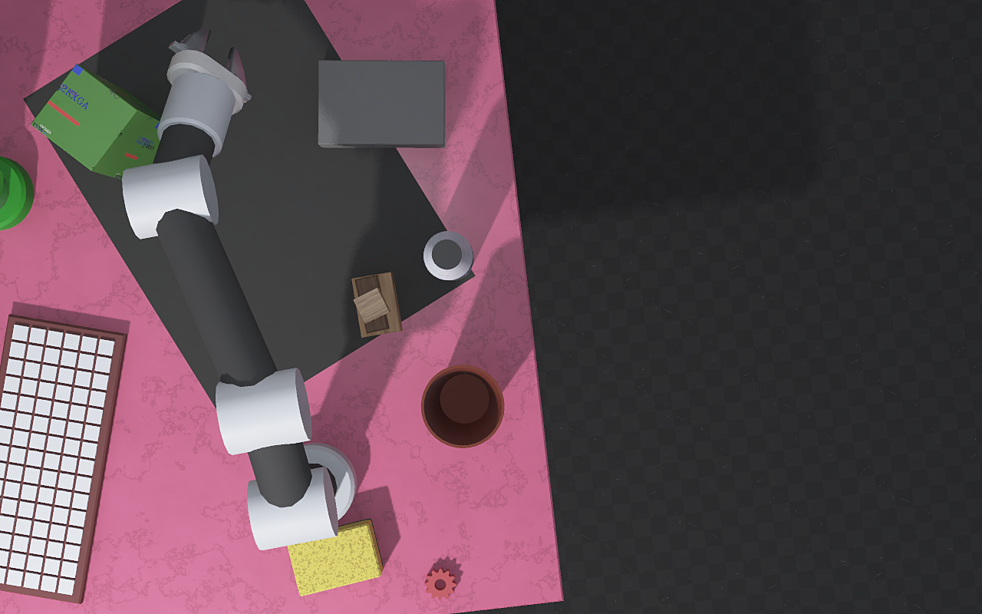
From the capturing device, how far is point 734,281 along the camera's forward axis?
2.21 m

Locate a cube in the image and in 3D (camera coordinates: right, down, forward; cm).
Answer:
[371, 305], at (-12.5, -0.1, 149.9)

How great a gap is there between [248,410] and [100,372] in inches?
13.21

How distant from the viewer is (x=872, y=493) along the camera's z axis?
7.249 feet

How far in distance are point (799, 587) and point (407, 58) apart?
1.10 metres

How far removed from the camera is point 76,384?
5.142ft

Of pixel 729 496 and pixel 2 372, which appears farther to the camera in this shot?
pixel 729 496

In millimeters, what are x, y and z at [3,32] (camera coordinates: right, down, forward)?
(-538, -303, 1580)

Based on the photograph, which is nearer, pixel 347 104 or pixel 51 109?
pixel 51 109

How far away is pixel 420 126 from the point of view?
1.54 m

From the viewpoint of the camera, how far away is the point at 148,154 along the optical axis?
1.52 metres

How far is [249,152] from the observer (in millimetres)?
1581

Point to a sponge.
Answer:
(337, 559)

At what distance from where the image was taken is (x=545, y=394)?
2.21m

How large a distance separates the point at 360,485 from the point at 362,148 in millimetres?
372

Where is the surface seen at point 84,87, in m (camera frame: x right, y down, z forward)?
(-0.393, -0.212, 1.384)

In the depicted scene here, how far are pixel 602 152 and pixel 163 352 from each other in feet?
2.85

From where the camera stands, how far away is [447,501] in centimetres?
158.6

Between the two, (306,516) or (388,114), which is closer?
(306,516)
